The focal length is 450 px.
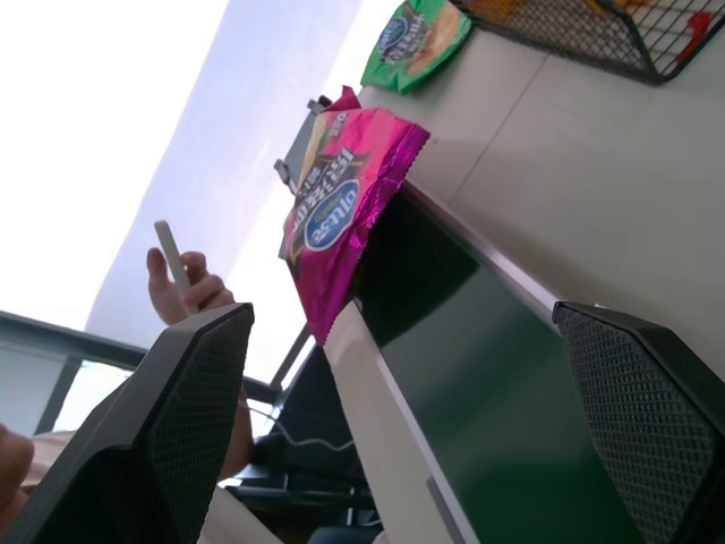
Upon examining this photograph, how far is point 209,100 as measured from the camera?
874 millimetres

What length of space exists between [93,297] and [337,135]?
87.8 cm

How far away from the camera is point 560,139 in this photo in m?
0.314

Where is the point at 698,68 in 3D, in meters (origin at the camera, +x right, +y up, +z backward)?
(0.192, 0.117, -0.247)

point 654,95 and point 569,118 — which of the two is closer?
point 654,95

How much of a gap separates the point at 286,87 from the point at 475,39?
1.778 ft

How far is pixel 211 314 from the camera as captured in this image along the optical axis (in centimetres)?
9.1

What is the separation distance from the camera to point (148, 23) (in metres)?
0.793

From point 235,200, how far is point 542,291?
88.1 centimetres

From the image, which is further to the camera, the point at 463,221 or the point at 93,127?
the point at 93,127

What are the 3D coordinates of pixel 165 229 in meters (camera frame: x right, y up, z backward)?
(-0.201, 0.047, -0.459)

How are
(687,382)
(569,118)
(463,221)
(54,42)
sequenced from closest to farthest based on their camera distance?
(687,382), (463,221), (569,118), (54,42)

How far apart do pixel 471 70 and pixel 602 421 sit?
43.2 centimetres

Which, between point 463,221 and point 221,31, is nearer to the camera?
point 463,221

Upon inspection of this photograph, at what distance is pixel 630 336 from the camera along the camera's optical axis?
0.246 ft

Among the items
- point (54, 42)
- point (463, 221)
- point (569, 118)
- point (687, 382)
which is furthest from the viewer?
point (54, 42)

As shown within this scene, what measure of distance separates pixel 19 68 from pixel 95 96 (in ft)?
0.394

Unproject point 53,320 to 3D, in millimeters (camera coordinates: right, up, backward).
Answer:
(-680, -101, -978)

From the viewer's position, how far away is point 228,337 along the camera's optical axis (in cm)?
8.6

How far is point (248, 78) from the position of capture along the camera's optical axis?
876 mm

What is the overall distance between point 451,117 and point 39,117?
0.791m

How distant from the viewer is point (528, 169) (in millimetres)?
332

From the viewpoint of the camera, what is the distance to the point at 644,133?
0.854 feet
